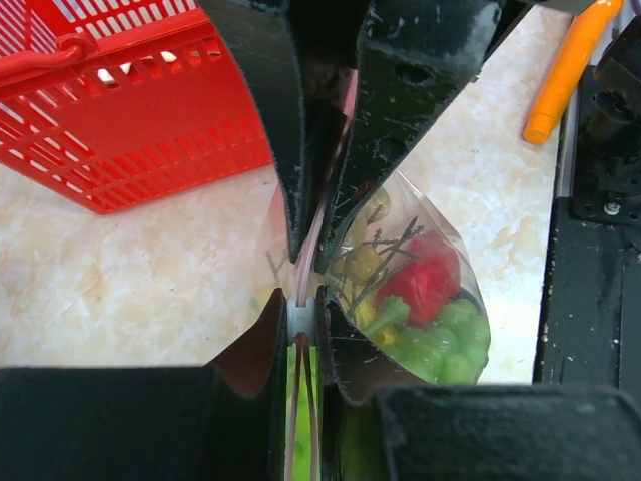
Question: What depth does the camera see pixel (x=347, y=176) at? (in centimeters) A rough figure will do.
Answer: Approximately 12cm.

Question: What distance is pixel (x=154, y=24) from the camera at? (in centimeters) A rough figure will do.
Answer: The camera is 28cm from pixel (x=154, y=24).

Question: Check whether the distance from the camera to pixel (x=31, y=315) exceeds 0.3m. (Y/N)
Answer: Y

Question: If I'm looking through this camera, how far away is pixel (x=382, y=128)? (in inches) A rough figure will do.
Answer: About 4in.

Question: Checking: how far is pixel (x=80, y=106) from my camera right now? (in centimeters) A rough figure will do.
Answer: Around 32cm.

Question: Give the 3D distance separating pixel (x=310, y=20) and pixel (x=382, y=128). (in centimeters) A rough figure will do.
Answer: I'd say 3cm.

